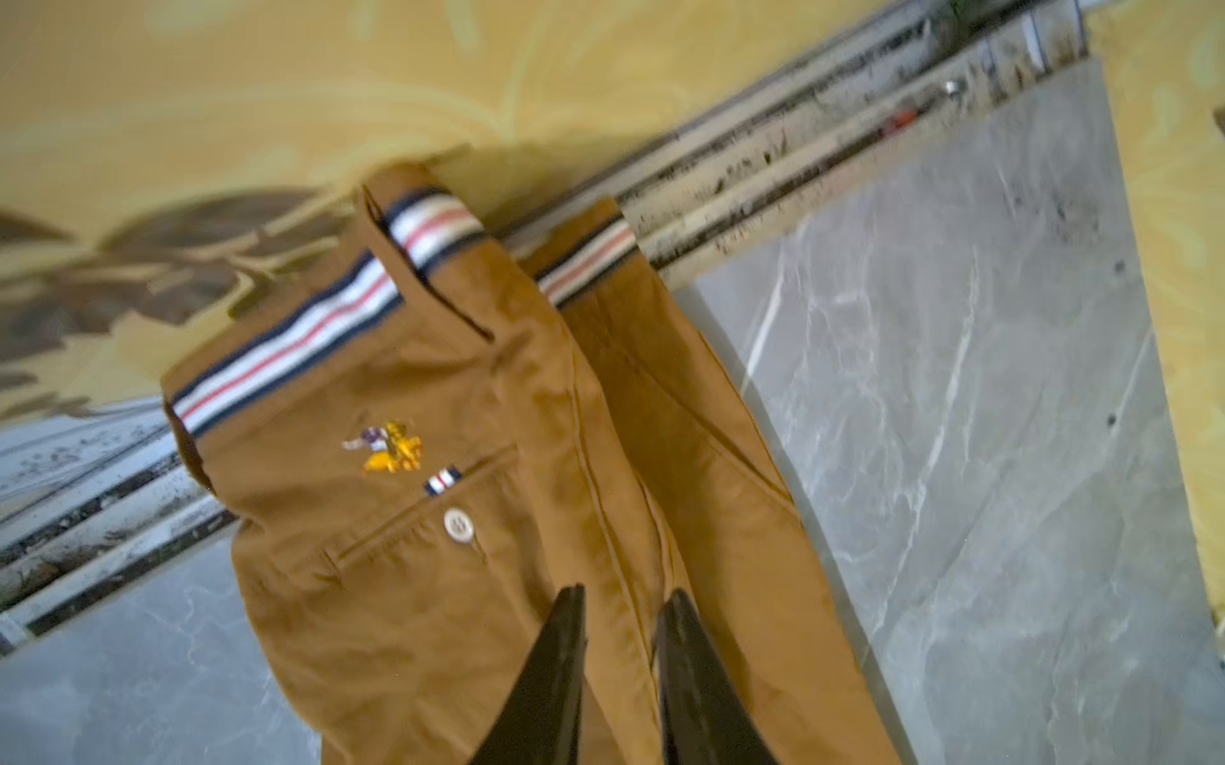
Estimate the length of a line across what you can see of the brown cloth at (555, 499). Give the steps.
Real size ≈ 25.2 cm
Edge pixels: (252, 625), (751, 419)
Size in the image = sqrt((751 - 252)^2 + (625 - 419)^2) = 540 px
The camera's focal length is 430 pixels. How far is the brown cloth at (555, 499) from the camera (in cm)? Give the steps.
Depth = focal length * real size / size in the image = 430 * 25.2 / 540 = 20.1 cm
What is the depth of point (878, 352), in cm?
24.2
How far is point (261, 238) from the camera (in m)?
0.125
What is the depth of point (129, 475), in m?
0.214
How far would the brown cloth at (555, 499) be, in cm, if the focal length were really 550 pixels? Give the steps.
Depth = focal length * real size / size in the image = 550 * 25.2 / 540 = 25.7 cm
